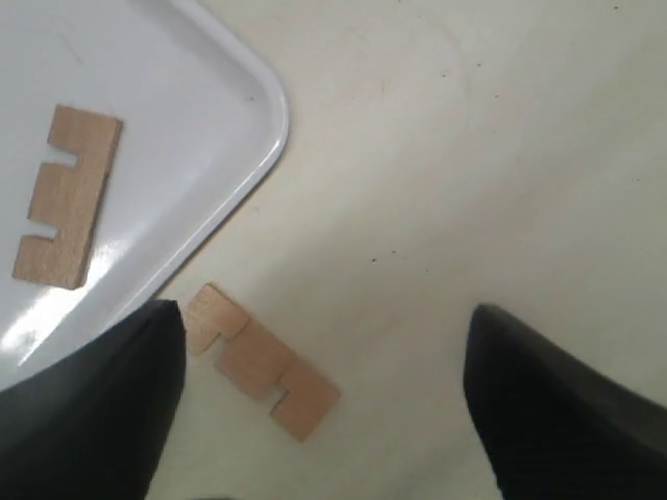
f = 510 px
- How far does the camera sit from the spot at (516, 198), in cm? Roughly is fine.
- 23 cm
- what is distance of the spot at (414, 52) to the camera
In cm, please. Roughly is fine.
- 23 cm
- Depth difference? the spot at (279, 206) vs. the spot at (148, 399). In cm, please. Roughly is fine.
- 12 cm
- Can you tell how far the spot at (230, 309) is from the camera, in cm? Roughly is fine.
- 22 cm
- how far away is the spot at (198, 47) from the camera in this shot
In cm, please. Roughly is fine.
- 22 cm
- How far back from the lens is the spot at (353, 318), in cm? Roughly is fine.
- 22 cm
